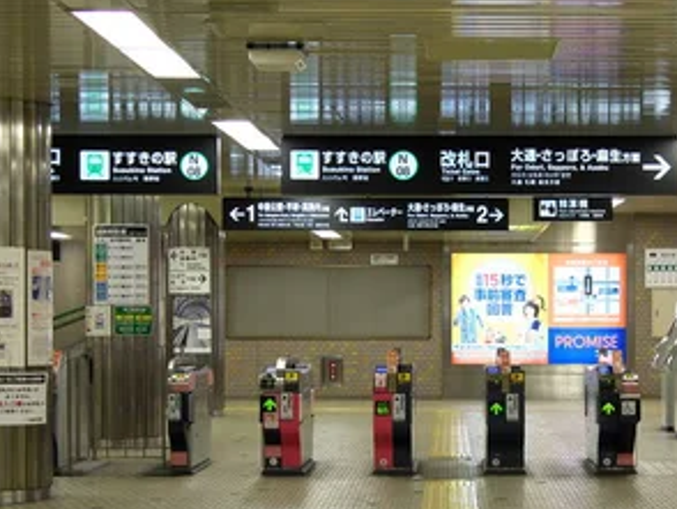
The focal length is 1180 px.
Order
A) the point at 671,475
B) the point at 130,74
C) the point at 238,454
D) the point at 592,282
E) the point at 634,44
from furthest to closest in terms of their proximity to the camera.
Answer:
the point at 592,282 > the point at 238,454 > the point at 671,475 > the point at 130,74 > the point at 634,44

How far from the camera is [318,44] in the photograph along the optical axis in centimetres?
824

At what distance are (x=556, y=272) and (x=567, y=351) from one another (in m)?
1.59

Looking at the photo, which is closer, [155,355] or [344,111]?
[344,111]

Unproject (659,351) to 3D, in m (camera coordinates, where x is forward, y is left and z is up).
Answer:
(16.44, -4.58, -1.37)

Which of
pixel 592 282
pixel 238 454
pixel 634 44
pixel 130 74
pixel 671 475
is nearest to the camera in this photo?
pixel 634 44

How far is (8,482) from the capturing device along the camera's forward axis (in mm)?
10574

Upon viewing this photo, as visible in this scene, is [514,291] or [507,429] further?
[514,291]

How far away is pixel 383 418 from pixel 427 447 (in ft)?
7.97

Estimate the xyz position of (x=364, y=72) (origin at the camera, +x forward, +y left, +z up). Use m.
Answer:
(9.07, -0.21, 1.36)

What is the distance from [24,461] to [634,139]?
6049 millimetres

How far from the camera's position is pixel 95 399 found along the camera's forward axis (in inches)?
585

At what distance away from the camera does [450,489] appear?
10919 mm

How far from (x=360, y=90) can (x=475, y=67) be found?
123cm

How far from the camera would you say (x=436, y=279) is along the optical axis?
2368cm

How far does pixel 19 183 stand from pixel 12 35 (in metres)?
2.52

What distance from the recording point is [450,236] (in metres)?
23.0

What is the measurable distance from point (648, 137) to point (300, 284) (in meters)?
14.3

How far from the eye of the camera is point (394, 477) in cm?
1180

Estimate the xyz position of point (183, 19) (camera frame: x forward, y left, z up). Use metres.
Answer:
(7.64, 0.95, 1.45)

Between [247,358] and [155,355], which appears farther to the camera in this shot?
[247,358]

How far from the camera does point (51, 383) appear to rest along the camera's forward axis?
1141cm

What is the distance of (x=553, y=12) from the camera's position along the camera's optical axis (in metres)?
7.22
